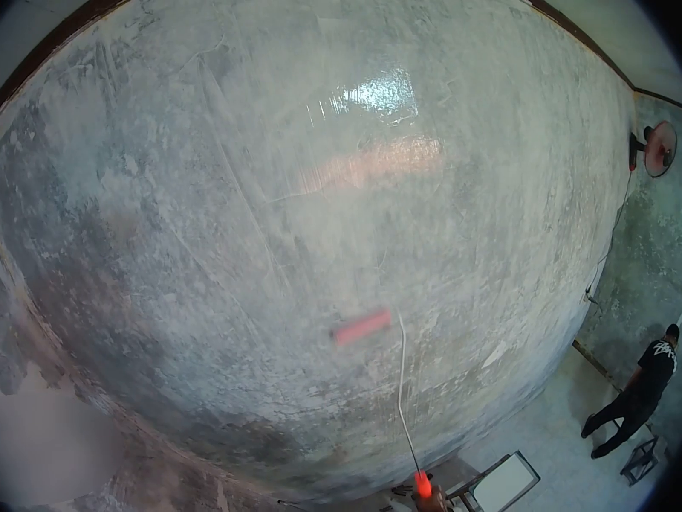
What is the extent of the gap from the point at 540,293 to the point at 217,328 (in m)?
0.949

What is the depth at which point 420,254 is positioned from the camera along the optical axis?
0.445 metres

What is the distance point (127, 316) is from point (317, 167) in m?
0.383

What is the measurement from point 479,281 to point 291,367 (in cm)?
44.4

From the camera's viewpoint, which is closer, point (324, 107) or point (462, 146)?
point (324, 107)

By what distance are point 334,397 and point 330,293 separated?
1.008 ft

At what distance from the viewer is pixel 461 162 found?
393 mm

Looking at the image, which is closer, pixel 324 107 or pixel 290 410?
pixel 324 107

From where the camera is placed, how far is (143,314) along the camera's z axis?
324 millimetres

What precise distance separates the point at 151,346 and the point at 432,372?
0.681 metres

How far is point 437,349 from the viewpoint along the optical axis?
1.977ft

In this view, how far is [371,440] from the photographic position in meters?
0.763

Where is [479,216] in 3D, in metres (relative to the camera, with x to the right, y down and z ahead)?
(0.268, -0.077, 0.453)

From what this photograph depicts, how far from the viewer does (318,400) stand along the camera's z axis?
0.545 metres

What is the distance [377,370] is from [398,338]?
0.313 ft

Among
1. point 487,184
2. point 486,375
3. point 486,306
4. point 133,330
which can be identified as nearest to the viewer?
point 133,330

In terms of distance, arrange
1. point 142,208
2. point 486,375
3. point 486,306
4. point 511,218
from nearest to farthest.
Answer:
1. point 142,208
2. point 511,218
3. point 486,306
4. point 486,375

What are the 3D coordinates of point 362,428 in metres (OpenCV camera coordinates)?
(0.075, 0.532, 0.686)

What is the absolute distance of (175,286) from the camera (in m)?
0.328

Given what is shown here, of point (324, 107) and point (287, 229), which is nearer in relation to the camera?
point (324, 107)

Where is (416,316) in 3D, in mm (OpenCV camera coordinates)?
(156, 124, 514)

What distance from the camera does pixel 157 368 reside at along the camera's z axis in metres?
0.372

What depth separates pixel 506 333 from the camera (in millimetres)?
721
